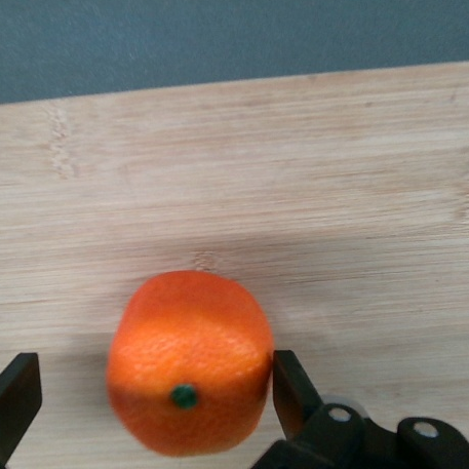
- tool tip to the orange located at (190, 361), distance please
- 3.6 centimetres
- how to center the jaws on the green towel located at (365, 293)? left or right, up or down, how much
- not in this picture
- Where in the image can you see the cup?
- no cup in view
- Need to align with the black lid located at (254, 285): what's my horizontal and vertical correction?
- not in frame
